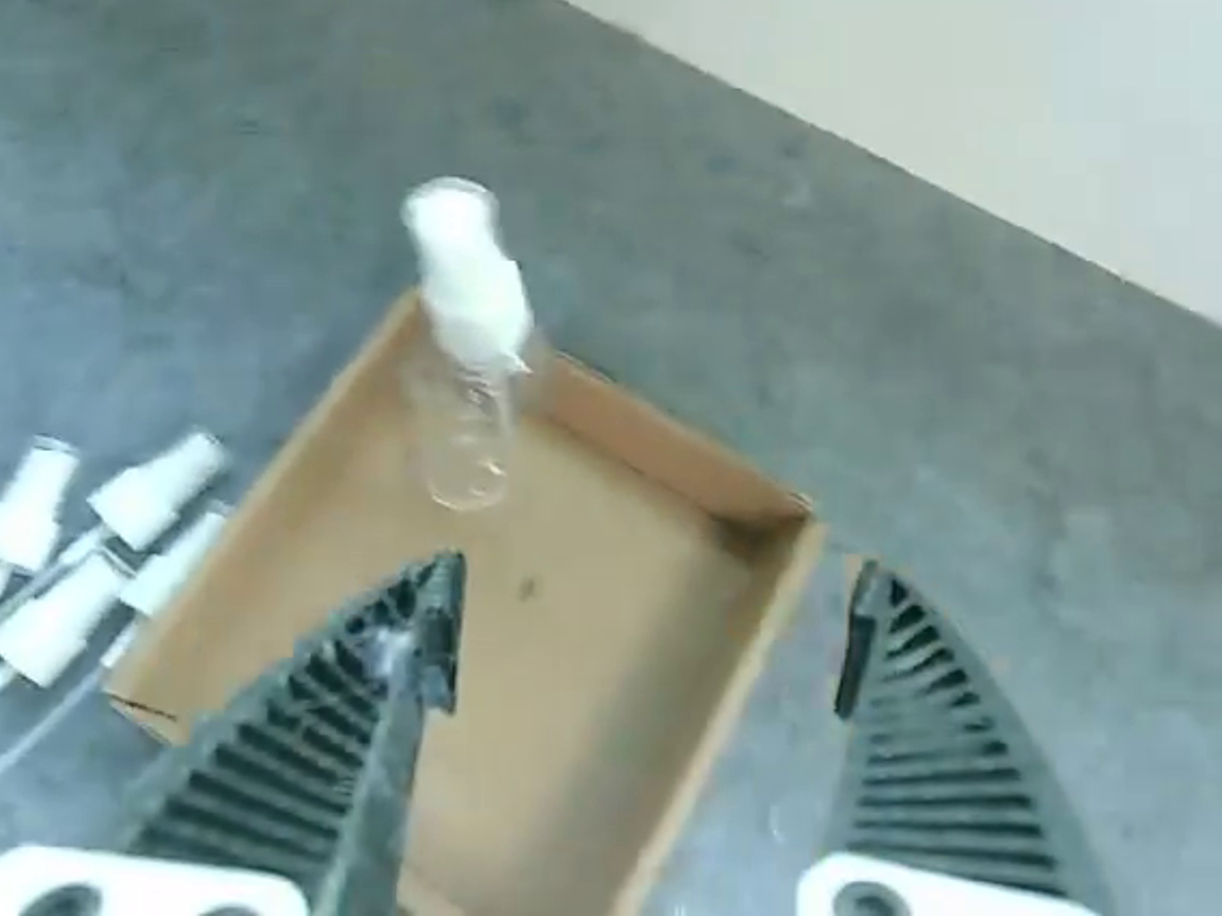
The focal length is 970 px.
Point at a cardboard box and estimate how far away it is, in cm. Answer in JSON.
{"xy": [636, 572], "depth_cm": 32.6}
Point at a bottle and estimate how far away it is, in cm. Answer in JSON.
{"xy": [479, 361], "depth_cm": 24.4}
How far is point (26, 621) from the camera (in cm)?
28.7
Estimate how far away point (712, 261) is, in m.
0.376
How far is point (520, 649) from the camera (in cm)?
31.3
